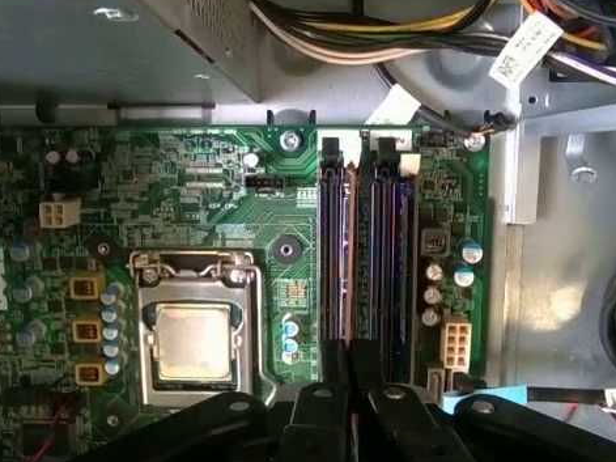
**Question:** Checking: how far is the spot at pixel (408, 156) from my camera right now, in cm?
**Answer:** 18.5 cm

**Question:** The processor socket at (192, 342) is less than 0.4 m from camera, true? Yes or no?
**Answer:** yes

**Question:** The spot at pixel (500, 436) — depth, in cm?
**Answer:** 10.2 cm

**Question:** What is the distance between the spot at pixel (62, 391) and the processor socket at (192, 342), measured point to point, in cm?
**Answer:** 6.4 cm

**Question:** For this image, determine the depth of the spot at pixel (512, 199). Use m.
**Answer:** 0.211 m

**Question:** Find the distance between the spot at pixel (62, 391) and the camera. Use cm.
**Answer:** 22.0 cm

